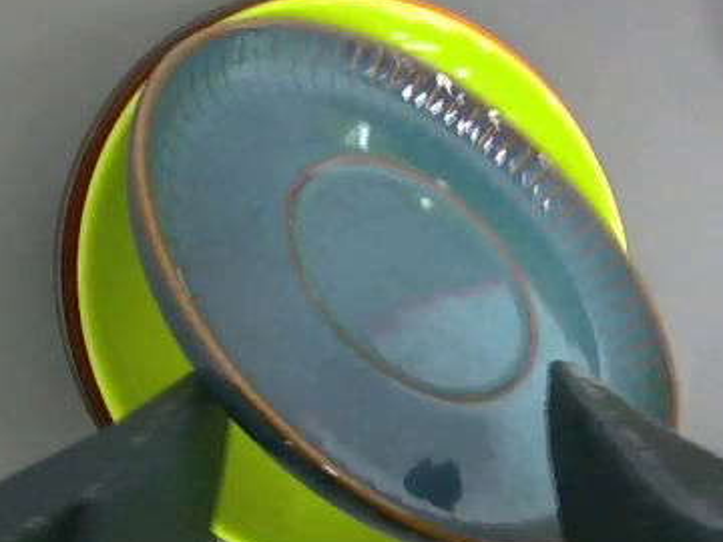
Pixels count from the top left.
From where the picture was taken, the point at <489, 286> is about 19.5 cm away.
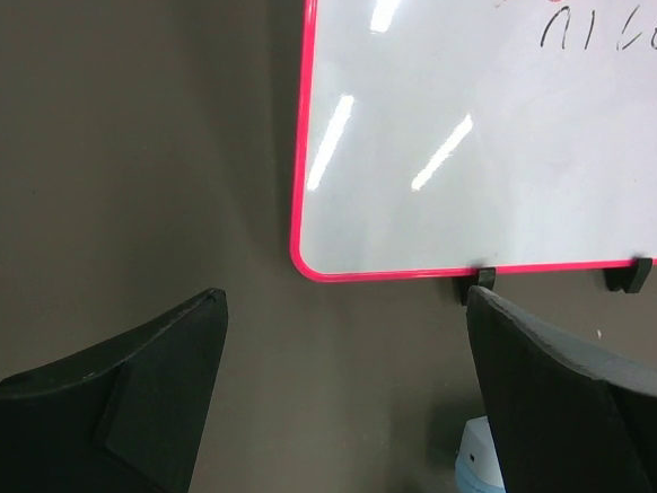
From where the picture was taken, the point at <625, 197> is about 30.2 cm away.
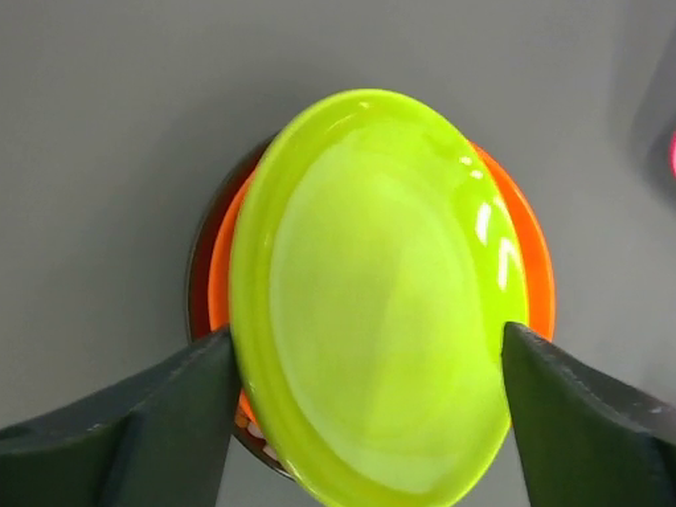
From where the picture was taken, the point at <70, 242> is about 20.1 cm away.
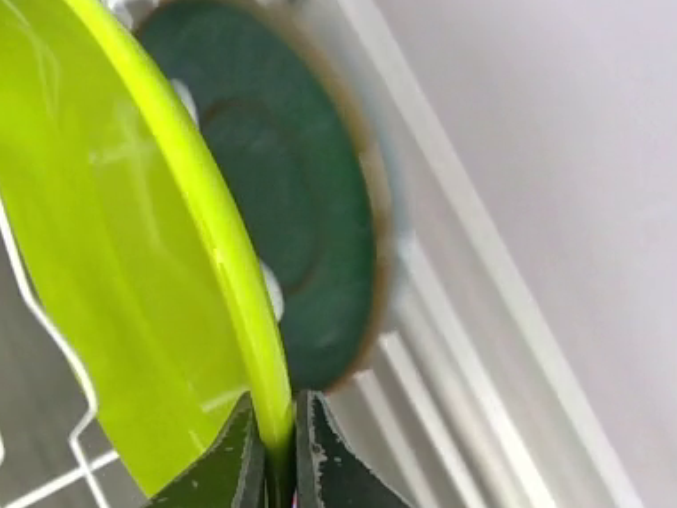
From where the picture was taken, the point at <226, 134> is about 22.8 cm away.
